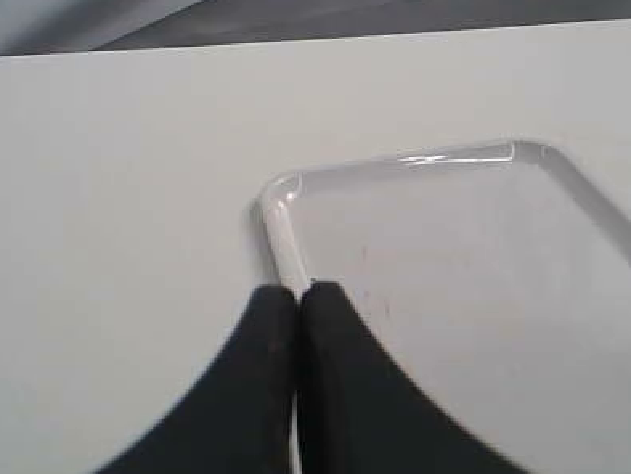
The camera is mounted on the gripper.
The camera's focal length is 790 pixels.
> Can you tell how far point (567, 315) is from the camera in m? No need to be exact.
~0.39 m.
> Can you tell how far point (339, 381) is from the camera in m? No need to be exact.
~0.09 m.
> Can you tell how far point (259, 73) is from the camera in m? No need to be exact.
~0.61 m.
> Can you tell how far point (42, 388) is from the camera in m? No need to be exact.
~0.36 m.
> Can you tell how far point (450, 166) is from the camera in m? No need to be exact.
~0.49 m.
> Can you tell how far point (118, 114) is from the camera in m? No need to be exact.
~0.55 m.
> Say whether point (512, 391) is located less than 0.9 m from the camera that shot this.
Yes.
